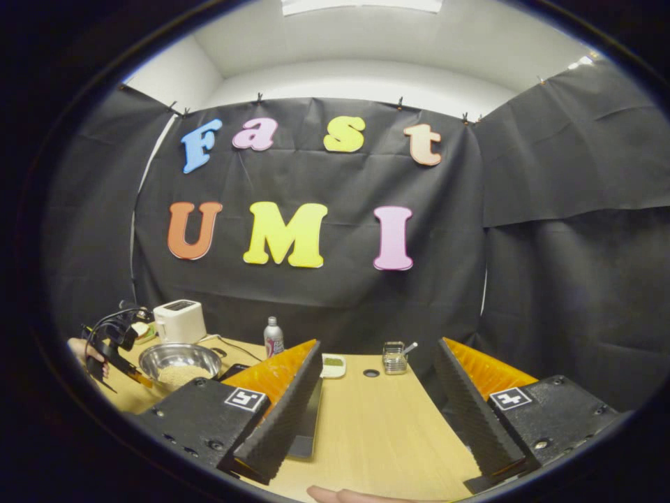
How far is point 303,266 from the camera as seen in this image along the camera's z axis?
0.961 m

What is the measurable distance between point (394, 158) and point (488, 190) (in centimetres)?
49.7

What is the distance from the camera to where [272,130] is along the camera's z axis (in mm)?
1027

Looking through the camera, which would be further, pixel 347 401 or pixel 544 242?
pixel 544 242

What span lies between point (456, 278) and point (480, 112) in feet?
4.278

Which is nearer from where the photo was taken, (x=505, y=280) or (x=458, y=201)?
(x=505, y=280)

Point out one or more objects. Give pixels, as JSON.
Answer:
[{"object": "pot", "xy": [168, 355]}]

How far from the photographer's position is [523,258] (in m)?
0.621

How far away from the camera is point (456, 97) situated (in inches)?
46.66

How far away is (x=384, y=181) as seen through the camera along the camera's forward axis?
978 mm

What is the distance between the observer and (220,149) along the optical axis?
1.013 metres

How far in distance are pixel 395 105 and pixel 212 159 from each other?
1100 mm

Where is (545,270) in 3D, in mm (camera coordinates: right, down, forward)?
(701, 68, 504)

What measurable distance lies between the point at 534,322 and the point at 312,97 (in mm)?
1681

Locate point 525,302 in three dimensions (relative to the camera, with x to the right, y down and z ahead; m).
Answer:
(0.685, 0.212, 0.577)

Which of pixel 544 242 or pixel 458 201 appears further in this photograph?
pixel 458 201

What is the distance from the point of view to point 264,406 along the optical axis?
0.067 m

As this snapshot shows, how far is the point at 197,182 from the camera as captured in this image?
38.88 inches
